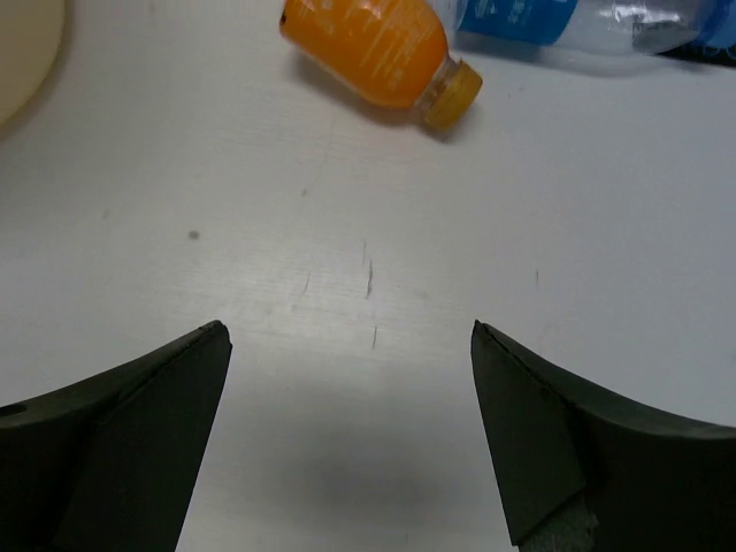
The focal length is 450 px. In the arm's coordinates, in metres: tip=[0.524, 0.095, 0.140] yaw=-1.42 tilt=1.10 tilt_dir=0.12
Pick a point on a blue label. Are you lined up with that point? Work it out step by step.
Blue label: pixel (537, 22)
Spot straight below the gripper: (347, 354)
Error right in the image ≈ 0.113 m
Error up in the image ≈ 0.198 m
Image right, in the arm's axes = (cos(yaw), sin(yaw)) = (cos(-1.42), sin(-1.42)) = (0.150, -0.989)
Image up, in the arm's axes = (-sin(yaw), cos(yaw)) = (0.989, 0.150)
Move = error right × image right + error up × image up = 0.113 × (0.150, -0.989) + 0.198 × (0.989, 0.150) = (0.213, -0.082) m
New position = tip + move = (0.524, 0.095) + (0.213, -0.082) = (0.737, 0.013) m
Length of the move = √(0.213² + (-0.082)²) = 0.228 m
Lined up (within 0.02 m)? 0.228 ≥ 0.02, so no
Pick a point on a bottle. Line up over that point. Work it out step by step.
Bottle: pixel (384, 46)
Spot straight below the gripper: (347, 354)
Error right in the image ≈ 0.017 m
Error up in the image ≈ 0.161 m
Image right, in the arm's axes = (cos(yaw), sin(yaw)) = (cos(-1.42), sin(-1.42)) = (0.150, -0.989)
Image up, in the arm's axes = (-sin(yaw), cos(yaw)) = (0.989, 0.150)
Move = error right × image right + error up × image up = 0.017 × (0.150, -0.989) + 0.161 × (0.989, 0.150) = (0.162, 0.007) m
New position = tip + move = (0.524, 0.095) + (0.162, 0.007) = (0.686, 0.102) m
Length of the move = √(0.162² + 0.007²) = 0.162 m
Lined up to begin with (within 0.02 m)? 0.162 ≥ 0.02, so no
